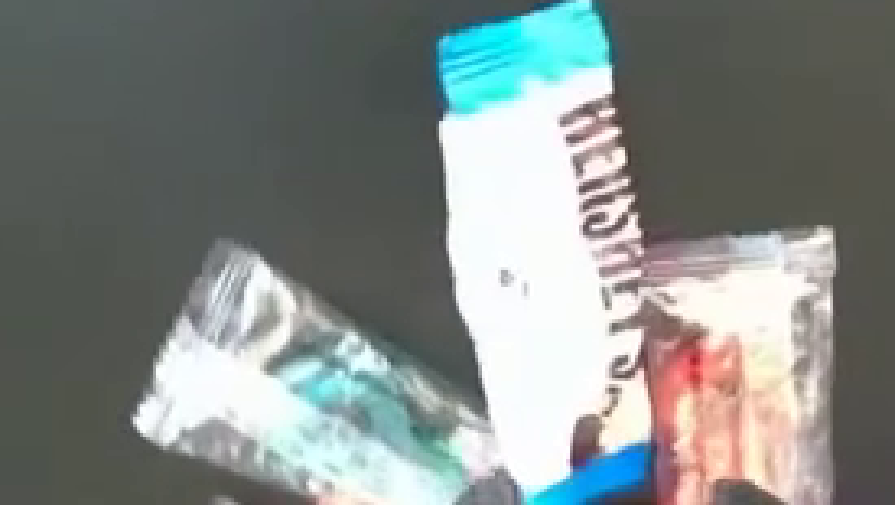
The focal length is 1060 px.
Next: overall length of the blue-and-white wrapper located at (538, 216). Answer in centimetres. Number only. 8.1
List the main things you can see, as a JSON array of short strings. ["white and blue wrapper with dark lettering", "clear wrapper with teal-green contents", "clear wrapper with red-orange contents", "dark grey background"]
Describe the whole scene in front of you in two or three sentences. Three packaged items are fanned out near the bottom of the view against a plain dark grey background. The middle one is white with blue and dark lettering, while the ones on either side are in clear wrappers, with teal-green contents on the left and red-orange on the right. The picture is blurry and the white areas are overexposed.
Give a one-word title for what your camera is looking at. Candy
